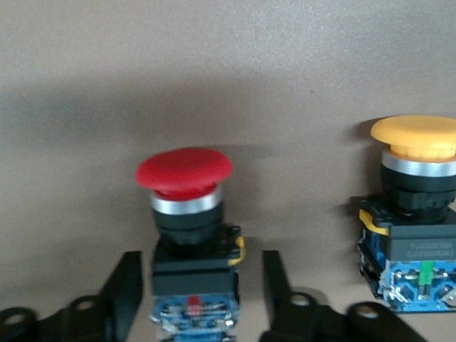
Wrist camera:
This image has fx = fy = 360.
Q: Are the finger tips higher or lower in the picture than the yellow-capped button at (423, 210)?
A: Lower.
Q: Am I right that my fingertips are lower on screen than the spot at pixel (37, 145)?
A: Yes.
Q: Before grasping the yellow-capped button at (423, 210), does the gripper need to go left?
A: No.
